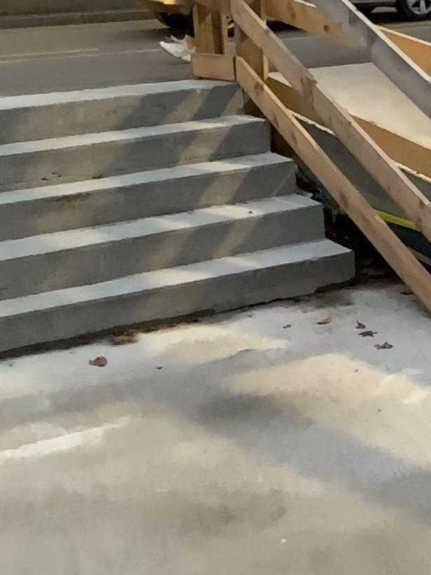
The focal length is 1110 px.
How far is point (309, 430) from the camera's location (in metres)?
3.57

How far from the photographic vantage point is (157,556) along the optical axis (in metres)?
2.86

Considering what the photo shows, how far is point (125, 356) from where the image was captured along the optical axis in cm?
439

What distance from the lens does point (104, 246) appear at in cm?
490

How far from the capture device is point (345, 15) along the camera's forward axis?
181 inches

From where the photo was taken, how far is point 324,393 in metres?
3.87

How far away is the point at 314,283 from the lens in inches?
191

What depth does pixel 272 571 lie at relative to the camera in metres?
2.71

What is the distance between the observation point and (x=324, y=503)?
3.05 m
